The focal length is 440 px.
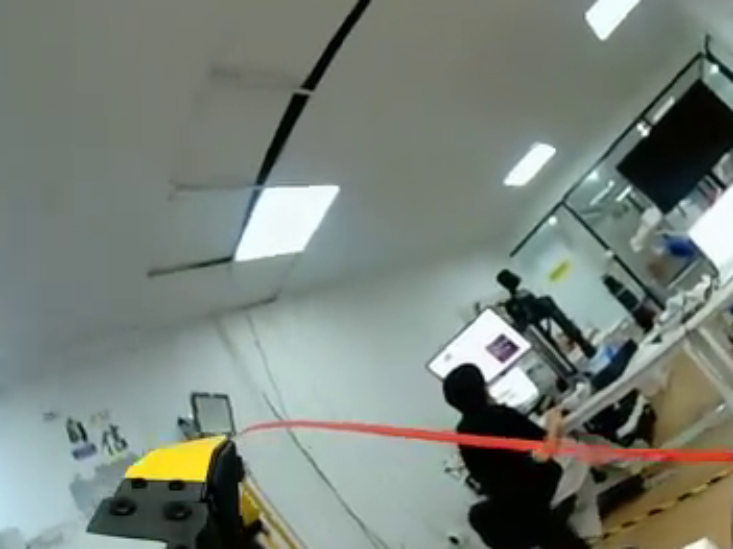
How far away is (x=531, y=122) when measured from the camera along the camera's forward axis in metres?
3.65

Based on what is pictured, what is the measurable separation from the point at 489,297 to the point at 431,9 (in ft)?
12.97

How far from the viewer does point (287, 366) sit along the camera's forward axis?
316.9 cm

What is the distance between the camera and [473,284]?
5340 mm

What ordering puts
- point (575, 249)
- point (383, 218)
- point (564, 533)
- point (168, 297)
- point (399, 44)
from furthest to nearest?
1. point (575, 249)
2. point (383, 218)
3. point (168, 297)
4. point (399, 44)
5. point (564, 533)

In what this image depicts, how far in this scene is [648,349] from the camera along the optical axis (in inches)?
62.49

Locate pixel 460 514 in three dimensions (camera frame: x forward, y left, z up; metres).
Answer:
(2.786, -0.573, -1.731)

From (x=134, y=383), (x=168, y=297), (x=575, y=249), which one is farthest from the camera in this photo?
(x=575, y=249)

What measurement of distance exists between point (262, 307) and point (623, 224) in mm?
4060

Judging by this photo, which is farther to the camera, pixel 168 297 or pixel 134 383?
pixel 168 297

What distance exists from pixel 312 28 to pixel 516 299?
2485mm

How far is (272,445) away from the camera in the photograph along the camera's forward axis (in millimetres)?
2617

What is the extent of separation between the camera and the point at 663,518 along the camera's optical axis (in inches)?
60.11

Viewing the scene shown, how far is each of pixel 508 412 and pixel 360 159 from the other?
177.8 centimetres

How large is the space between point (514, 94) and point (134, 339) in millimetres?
3294

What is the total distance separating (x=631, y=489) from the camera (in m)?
2.05

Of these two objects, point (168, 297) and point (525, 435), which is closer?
point (525, 435)

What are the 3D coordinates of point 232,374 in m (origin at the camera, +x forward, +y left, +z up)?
(2.877, 0.939, -0.669)

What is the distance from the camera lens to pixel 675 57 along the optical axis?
13.287 feet

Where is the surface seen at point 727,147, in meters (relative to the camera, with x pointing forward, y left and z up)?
(1.418, -1.578, 0.583)

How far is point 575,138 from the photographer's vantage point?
4.64m

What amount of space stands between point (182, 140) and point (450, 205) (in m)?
2.91

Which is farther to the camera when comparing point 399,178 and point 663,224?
point 399,178
